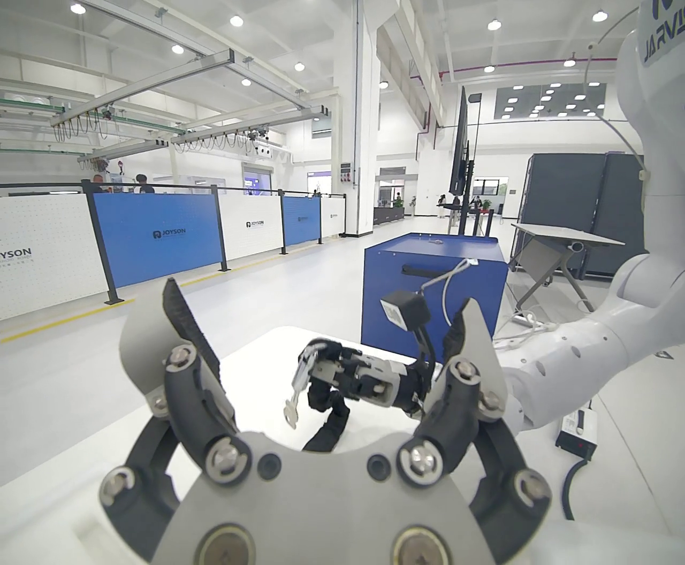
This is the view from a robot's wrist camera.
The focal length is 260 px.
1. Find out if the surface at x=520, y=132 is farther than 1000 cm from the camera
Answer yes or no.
No
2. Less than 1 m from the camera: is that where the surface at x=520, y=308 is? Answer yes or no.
No
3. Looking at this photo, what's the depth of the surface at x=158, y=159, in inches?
218.2 in
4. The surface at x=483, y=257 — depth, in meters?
0.726 m
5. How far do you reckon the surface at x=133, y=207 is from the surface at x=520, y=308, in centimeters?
409.5 cm
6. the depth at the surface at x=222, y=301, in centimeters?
263.6 cm
